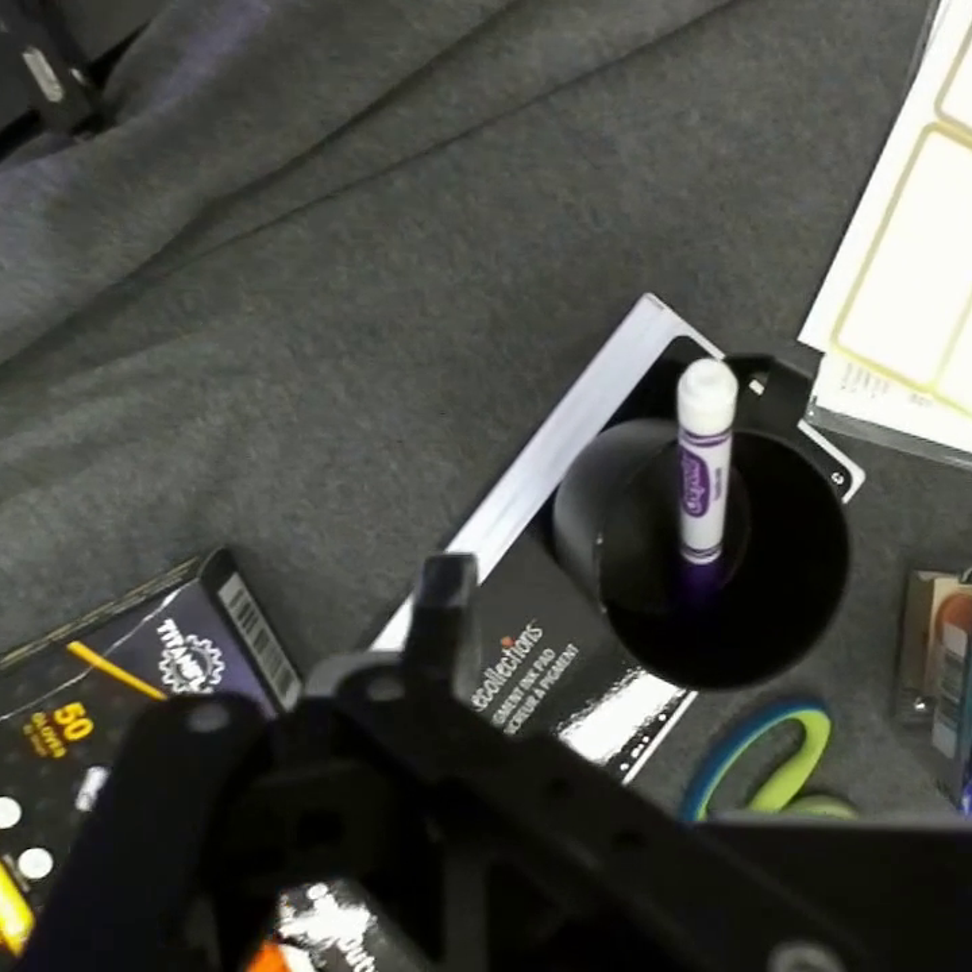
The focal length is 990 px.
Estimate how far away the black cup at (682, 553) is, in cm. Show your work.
Physical size ≈ 10.5 cm
Edge pixels: (555, 542), (846, 569)
Size in the image = √((846 - 555)² + (569 - 542)²) = 292 px
Depth = focal length × physical size / size in the image = 990 × 10.5 / 292 = 35.6 cm
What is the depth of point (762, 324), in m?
0.43
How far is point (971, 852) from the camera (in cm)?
9.3
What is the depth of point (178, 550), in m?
0.40
